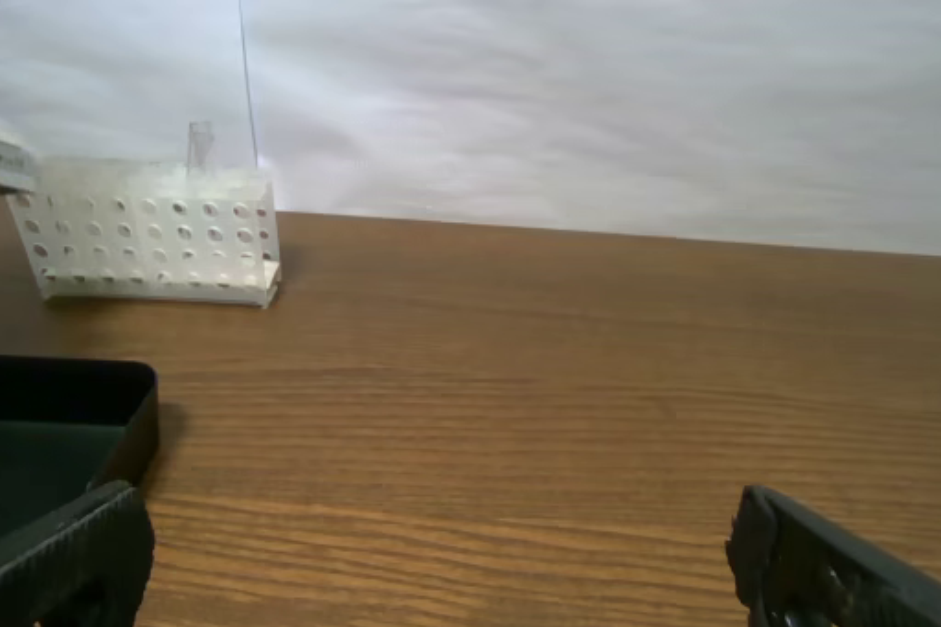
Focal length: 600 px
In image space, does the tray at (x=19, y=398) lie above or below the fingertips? above
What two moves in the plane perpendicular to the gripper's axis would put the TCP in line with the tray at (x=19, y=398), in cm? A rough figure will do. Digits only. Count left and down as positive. (25, 12)
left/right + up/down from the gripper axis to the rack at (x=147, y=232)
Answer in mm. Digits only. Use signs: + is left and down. (222, 69)
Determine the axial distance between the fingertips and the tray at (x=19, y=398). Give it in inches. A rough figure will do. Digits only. 8
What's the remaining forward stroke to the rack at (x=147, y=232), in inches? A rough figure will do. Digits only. 14
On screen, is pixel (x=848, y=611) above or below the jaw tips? below
